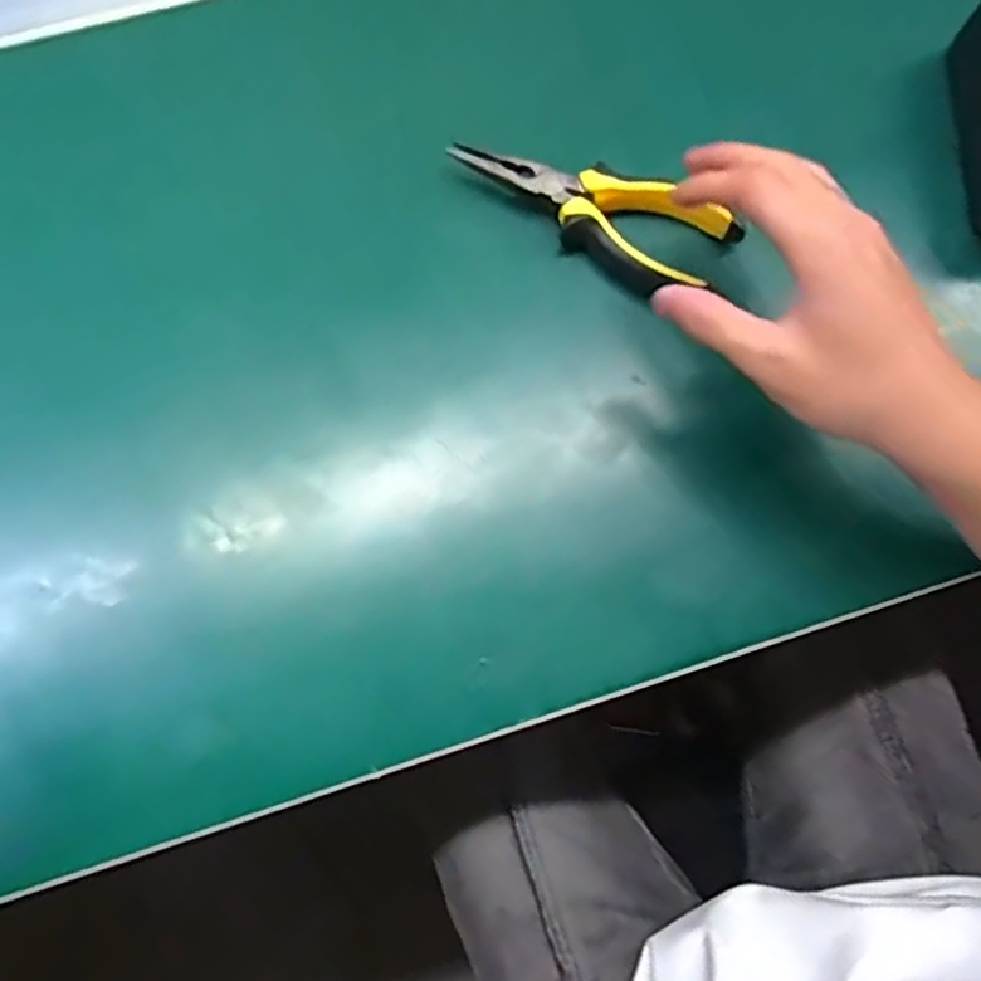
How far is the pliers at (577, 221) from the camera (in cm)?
40.7
